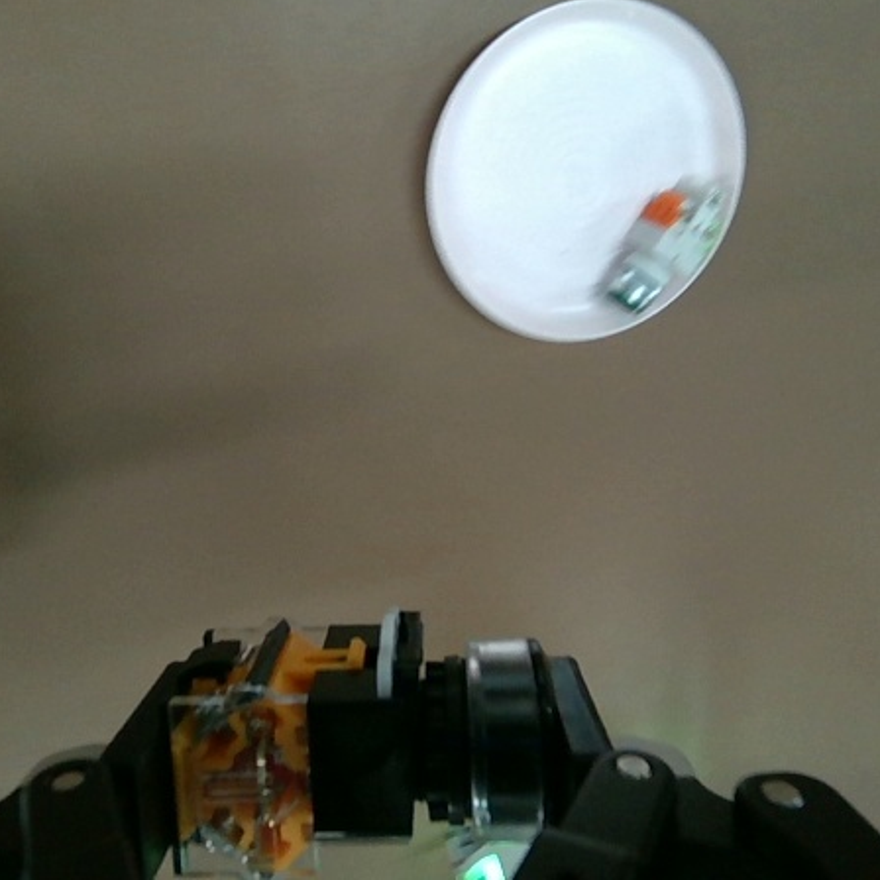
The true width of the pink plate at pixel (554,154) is 18.9 centimeters.
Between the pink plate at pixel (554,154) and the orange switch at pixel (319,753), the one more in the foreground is the orange switch.
